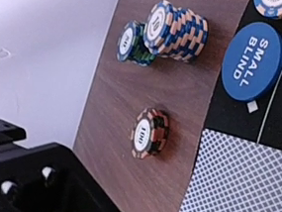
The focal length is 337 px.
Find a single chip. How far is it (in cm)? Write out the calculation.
Location: (147, 132)
Opposite edges: (145, 156), (155, 109)
Apparent size = √((155 - 145)² + (156 - 109)²) = 48 px
True size ≈ 3.9 cm
Distance from the camera = focal length × true size / apparent size = 337 × 3.9 / 48 = 27.4 cm
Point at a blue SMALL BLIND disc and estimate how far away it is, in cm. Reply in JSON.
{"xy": [251, 60], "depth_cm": 18.2}
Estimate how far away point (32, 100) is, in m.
0.529
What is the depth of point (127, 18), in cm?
39.9
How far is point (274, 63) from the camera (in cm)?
16.5
